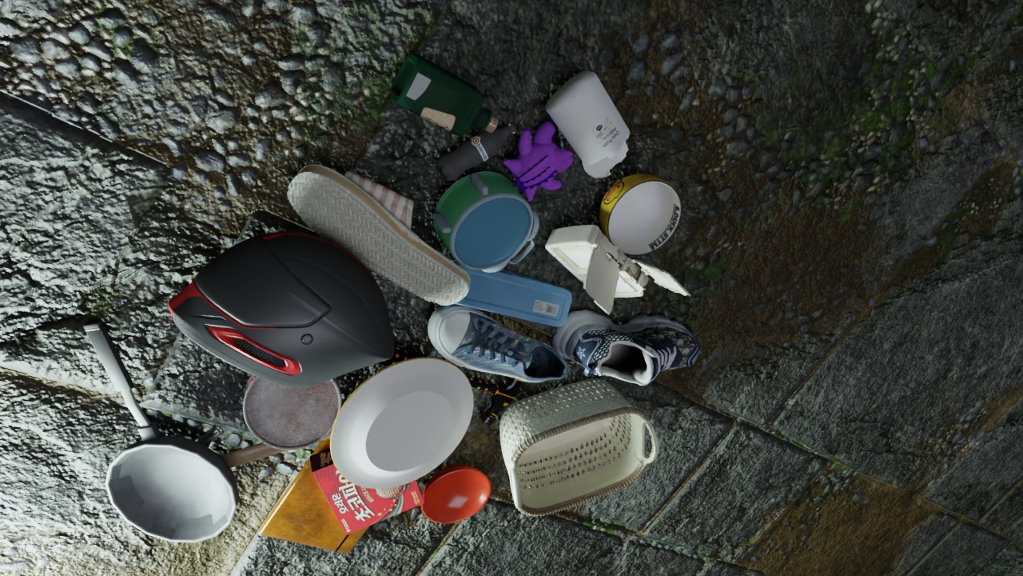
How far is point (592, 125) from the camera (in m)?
0.929
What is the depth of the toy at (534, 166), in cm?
97.2
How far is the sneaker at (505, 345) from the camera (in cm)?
108.4
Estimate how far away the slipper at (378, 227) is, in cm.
93.3
